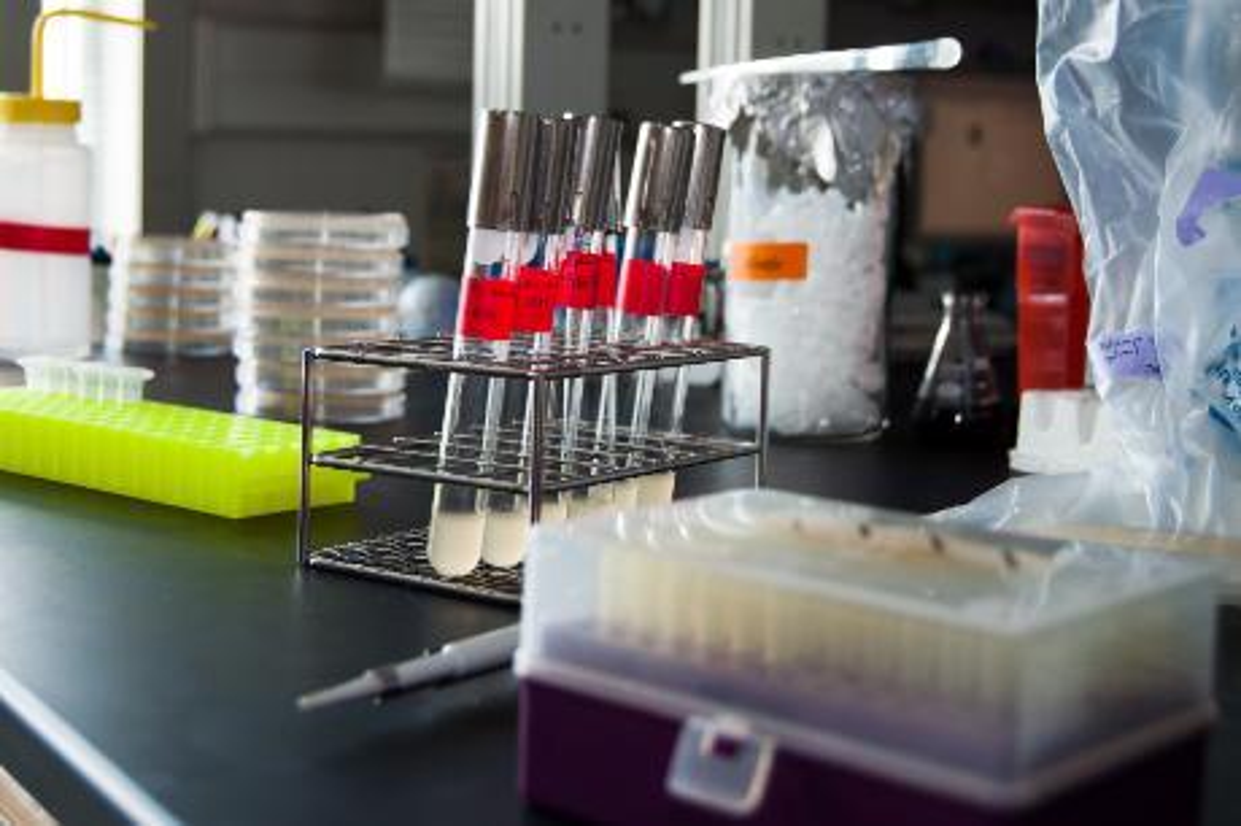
Do you think the test tube @ (481, 327) or point (68, 381) is closer to the camera?
the test tube @ (481, 327)
How far is point (1161, 360) from me, looking through this camera?
around 38 inches
What depth would a depth sensor at the camera report for point (1158, 381)?
around 39 inches
Let me check the distance from the test tube @ (481, 327) to the plastic pipette on bench @ (424, 670).
around 6 inches
From where the camera stands, is point (1131, 122) or the plastic pipette on bench @ (424, 670) closer?
the plastic pipette on bench @ (424, 670)
distance from point (1161, 360) to point (1158, 381)?
around 1 inch
How far would I have to move to get from point (68, 381) to point (1131, 122) in a straight line?
around 18 inches
